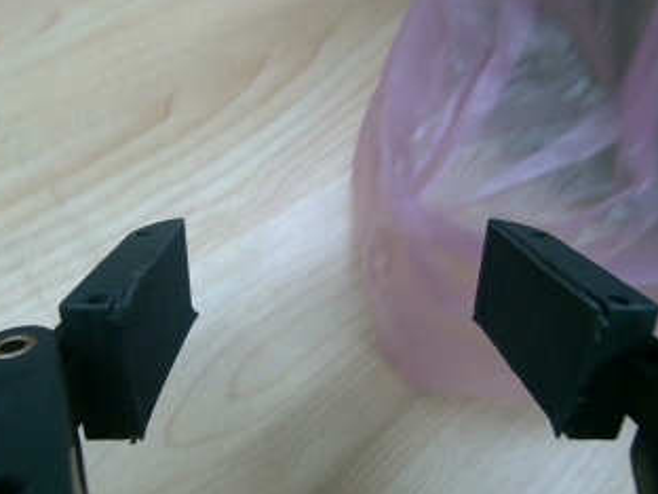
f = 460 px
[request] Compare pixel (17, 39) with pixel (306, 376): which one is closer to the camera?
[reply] pixel (306, 376)
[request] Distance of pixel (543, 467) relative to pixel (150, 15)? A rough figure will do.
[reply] 10in
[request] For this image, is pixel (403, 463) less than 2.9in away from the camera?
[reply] no
